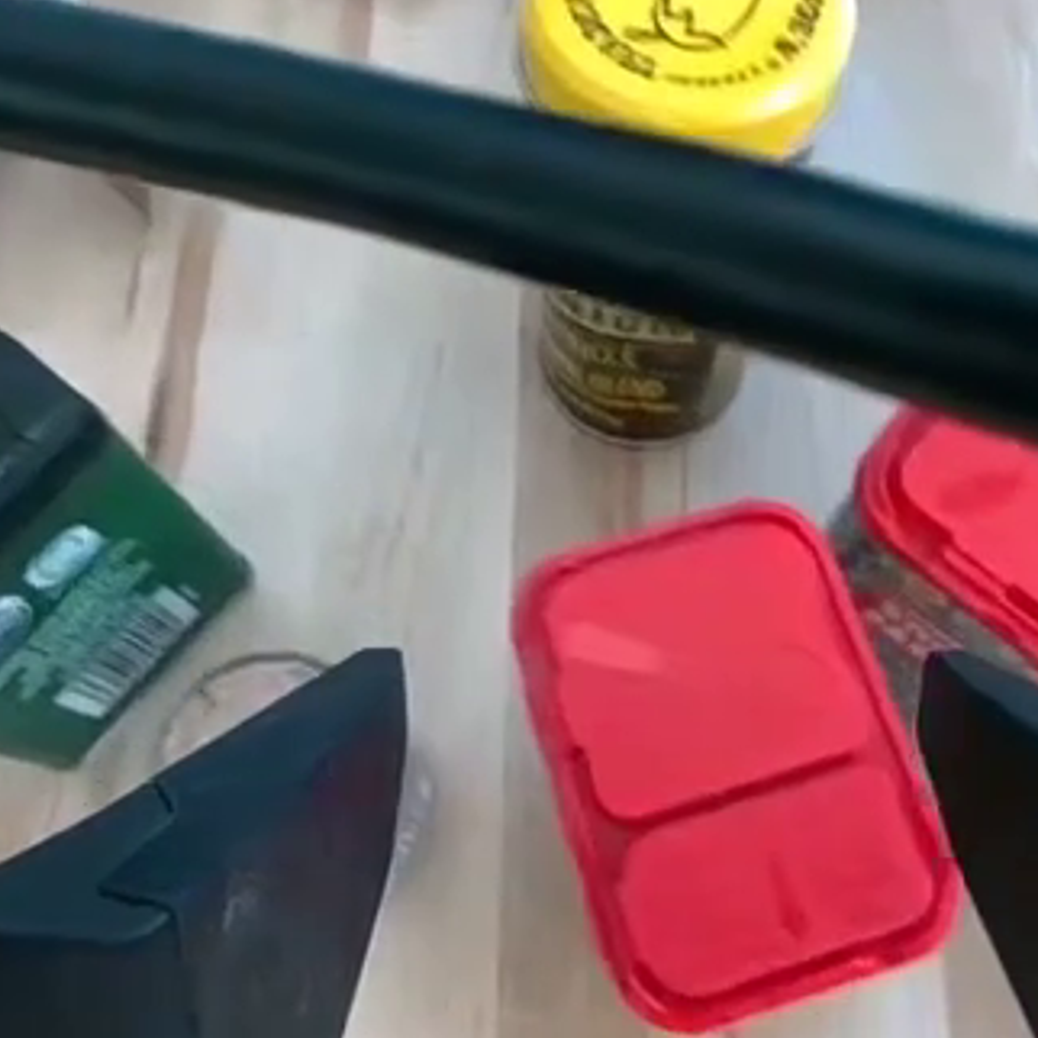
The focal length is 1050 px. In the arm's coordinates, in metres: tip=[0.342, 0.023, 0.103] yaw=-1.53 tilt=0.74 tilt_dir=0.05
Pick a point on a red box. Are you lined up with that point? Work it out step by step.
Red box: pixel (755, 836)
Going straight down, the gripper lands at: (650, 744)
Offset right in the image: about 0.014 m
Offset up in the image: about -0.012 m
Image right, in the arm's axes = (cos(yaw), sin(yaw)) = (cos(-1.53), sin(-1.53)) = (0.041, -0.999)
Image up, in the arm's axes = (-sin(yaw), cos(yaw)) = (0.999, 0.041)
Move = offset right * image right + offset up * image up = 0.014 * (0.041, -0.999) + (-0.012) * (0.999, 0.041) = (-0.011, -0.014) m
Target = tip + move = (0.342, 0.023) + (-0.011, -0.014) = (0.331, 0.009) m
Distance to move = sqrt((-0.011)^2 + (-0.014)^2) = 0.018 m
Lined up (within 0.02 m)? 0.018 < 0.02, so yes
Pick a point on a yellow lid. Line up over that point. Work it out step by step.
Yellow lid: pixel (685, 20)
Going straight down, the gripper lands at: (650, 744)
Offset right in the image: about 0.005 m
Offset up in the image: about 0.096 m
Image right, in the arm's axes = (cos(yaw), sin(yaw)) = (cos(-1.53), sin(-1.53)) = (0.041, -0.999)
Image up, in the arm's axes = (-sin(yaw), cos(yaw)) = (0.999, 0.041)
Move = offset right * image right + offset up * image up = 0.005 * (0.041, -0.999) + 0.096 * (0.999, 0.041) = (0.096, -0.001) m
Target = tip + move = (0.342, 0.023) + (0.096, -0.001) = (0.438, 0.022) m
Distance to move = sqrt(0.096^2 + (-0.001)^2) = 0.096 m
Lined up before moving (within 0.02 m)? 0.096 >= 0.02, so no
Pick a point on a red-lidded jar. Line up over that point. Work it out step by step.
Red-lidded jar: pixel (1020, 559)
Going straight down, the gripper lands at: (650, 744)
Offset right in the image: about 0.053 m
Offset up in the image: about 0.026 m
Image right, in the arm's axes = (cos(yaw), sin(yaw)) = (cos(-1.53), sin(-1.53)) = (0.041, -0.999)
Image up, in the arm's axes = (-sin(yaw), cos(yaw)) = (0.999, 0.041)
Move = offset right * image right + offset up * image up = 0.053 * (0.041, -0.999) + 0.026 * (0.999, 0.041) = (0.028, -0.052) m
Target = tip + move = (0.342, 0.023) + (0.028, -0.052) = (0.370, -0.029) m
Distance to move = sqrt(0.028^2 + (-0.052)^2) = 0.059 m
Lined up before moving (within 0.02 m)? 0.059 >= 0.02, so no
